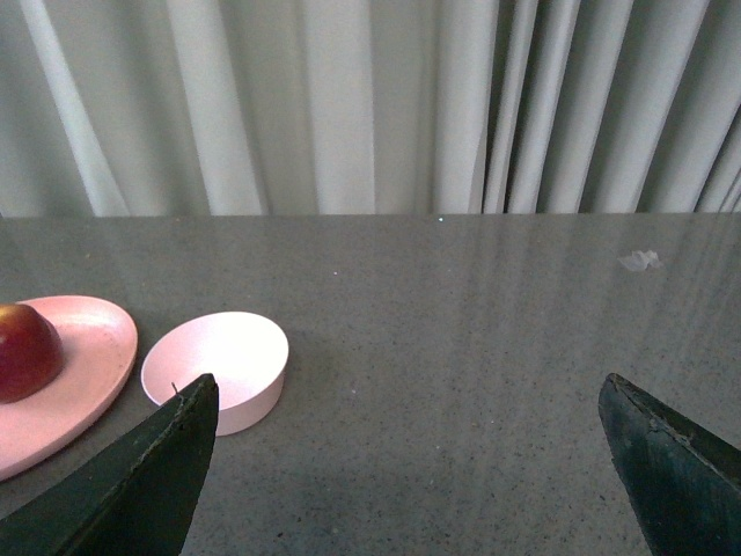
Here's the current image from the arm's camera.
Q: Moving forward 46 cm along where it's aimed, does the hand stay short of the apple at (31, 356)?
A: no
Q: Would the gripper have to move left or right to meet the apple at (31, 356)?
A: left
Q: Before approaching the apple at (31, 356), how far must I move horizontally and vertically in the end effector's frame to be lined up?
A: left: 30.5 cm / down: 18.5 cm
